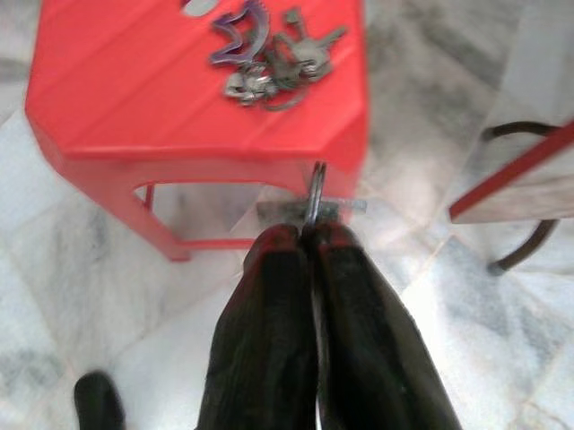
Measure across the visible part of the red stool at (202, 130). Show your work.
Actual size ~ 24.3 cm
Edges: (34, 130), (366, 130)
Size in pixels = 366 - 34 = 332 px
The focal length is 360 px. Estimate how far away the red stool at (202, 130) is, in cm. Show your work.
Distance from the camera = focal length * actual size / size in pixels = 360 * 24.3 / 332 = 26.3 cm
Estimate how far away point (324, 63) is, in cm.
26.0
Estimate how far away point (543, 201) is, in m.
0.328
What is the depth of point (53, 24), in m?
0.284
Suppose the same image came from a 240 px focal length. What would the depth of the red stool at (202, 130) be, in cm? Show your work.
Distance from the camera = focal length * actual size / size in pixels = 240 * 24.3 / 332 = 17.6 cm
